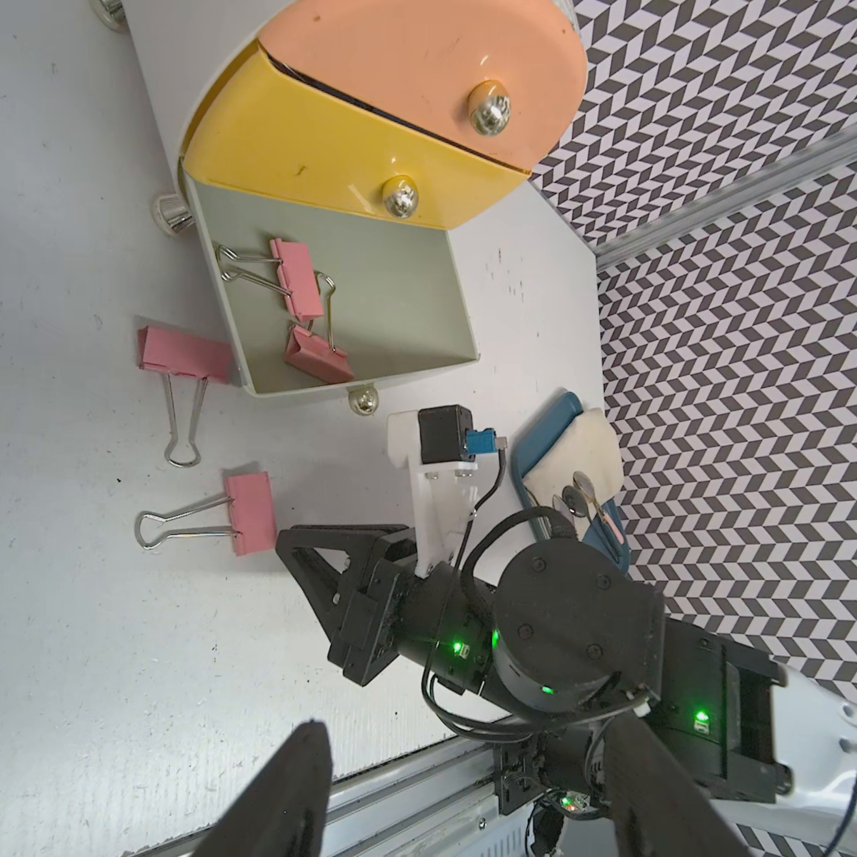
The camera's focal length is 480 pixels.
Operator: After the wrist spins the camera 360 degrees about its viewing axis, where does the pink clip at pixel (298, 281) appear, left or right?
Robot: left
Operator: If the photo were rotated a quarter turn counterclockwise, would the pink clip end up nearer the bottom or top?
Robot: bottom
